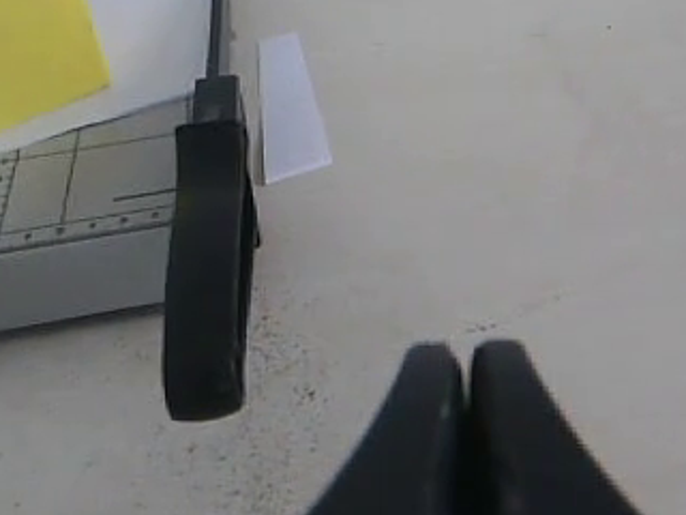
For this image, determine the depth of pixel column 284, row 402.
34.3cm.
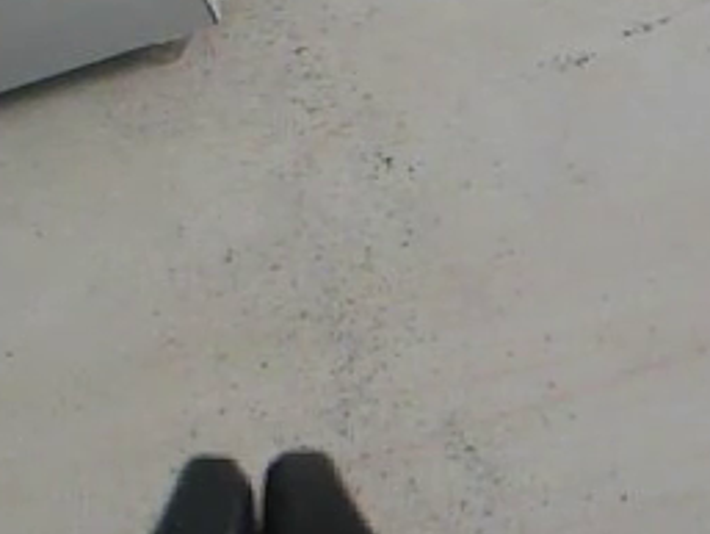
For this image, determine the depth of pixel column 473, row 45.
29.0cm.
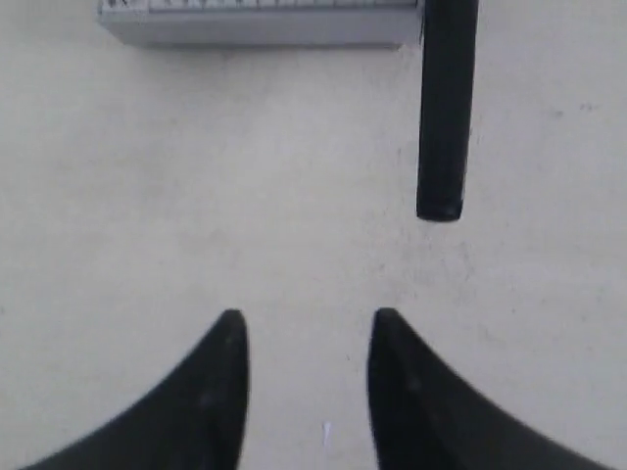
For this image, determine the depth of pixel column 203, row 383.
8.2cm.
